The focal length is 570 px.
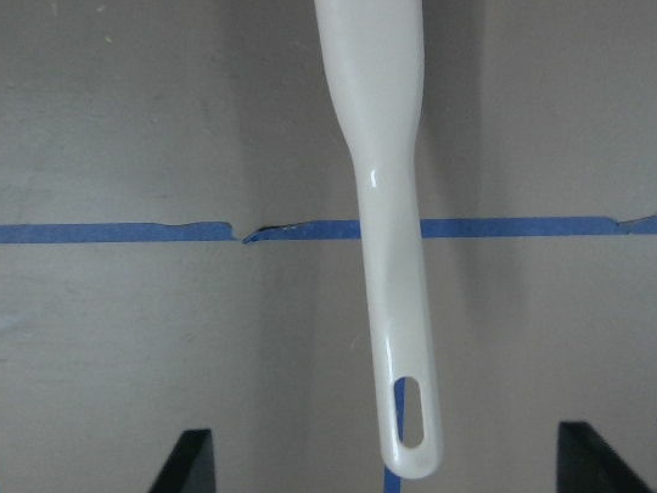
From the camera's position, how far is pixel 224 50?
256 millimetres

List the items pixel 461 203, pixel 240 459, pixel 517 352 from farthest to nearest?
pixel 240 459, pixel 517 352, pixel 461 203

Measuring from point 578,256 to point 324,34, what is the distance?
17.3 centimetres

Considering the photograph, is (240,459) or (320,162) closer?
(320,162)

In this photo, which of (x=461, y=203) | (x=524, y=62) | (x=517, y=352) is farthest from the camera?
(x=517, y=352)

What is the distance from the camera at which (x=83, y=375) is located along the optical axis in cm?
31.4

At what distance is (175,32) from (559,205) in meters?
0.20

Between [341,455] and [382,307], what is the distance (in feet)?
0.48

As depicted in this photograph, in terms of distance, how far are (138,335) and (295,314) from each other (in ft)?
0.28

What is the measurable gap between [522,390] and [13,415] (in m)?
0.29

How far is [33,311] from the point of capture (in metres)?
0.30

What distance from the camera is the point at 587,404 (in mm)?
316

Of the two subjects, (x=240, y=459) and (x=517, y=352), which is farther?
(x=240, y=459)

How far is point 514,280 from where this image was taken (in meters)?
0.29

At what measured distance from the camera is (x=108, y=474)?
33.6cm

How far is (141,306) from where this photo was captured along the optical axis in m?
0.30

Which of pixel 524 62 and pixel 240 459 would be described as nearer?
pixel 524 62

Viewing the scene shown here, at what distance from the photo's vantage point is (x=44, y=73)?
260 mm

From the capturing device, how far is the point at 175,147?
0.27 m

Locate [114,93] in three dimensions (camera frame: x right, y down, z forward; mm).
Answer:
(-99, -71, 263)

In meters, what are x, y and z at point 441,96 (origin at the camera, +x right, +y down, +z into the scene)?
(0.052, -0.070, 0.261)

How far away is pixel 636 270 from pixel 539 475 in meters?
0.13

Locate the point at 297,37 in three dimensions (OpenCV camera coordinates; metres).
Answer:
(-0.014, -0.094, 0.253)
